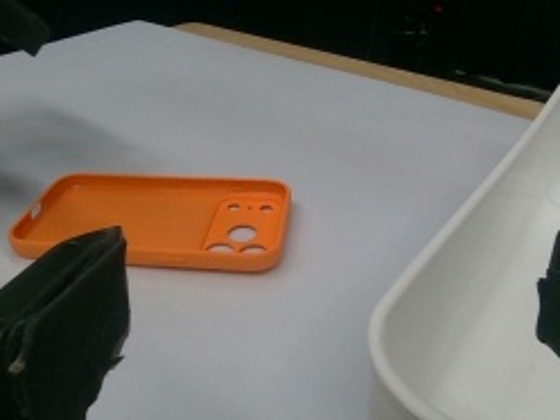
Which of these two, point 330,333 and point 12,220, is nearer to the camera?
point 330,333

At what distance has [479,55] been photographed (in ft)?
5.944

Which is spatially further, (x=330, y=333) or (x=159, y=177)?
(x=159, y=177)

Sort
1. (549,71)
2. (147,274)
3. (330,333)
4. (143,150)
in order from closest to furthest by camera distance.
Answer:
(330,333) → (147,274) → (143,150) → (549,71)

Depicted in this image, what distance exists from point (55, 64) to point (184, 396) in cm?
45.8

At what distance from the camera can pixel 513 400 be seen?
0.189 meters

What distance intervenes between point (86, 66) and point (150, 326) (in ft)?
1.278

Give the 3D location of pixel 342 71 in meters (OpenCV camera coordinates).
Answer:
(0.064, -0.143, 0.513)

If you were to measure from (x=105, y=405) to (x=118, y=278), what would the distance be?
0.427 feet

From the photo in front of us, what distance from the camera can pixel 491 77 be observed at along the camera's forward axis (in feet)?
6.235

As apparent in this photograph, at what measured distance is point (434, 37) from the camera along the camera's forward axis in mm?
1857

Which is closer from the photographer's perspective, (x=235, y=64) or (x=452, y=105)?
(x=452, y=105)

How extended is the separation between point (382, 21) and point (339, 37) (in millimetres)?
143

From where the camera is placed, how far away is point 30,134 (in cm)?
39.5

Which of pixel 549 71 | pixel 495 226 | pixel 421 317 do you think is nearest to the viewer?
pixel 421 317

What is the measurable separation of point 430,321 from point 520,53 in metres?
1.864

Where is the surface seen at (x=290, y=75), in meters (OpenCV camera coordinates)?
(0.010, -0.136, 0.503)

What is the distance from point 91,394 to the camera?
7.9cm

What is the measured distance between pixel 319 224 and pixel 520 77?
5.927 ft

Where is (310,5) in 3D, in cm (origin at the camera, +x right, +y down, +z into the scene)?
(9.5, -64.0, 155.8)

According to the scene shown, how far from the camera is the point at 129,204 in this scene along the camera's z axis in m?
0.308

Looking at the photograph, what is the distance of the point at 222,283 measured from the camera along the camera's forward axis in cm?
25.0

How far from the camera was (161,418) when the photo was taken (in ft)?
0.614
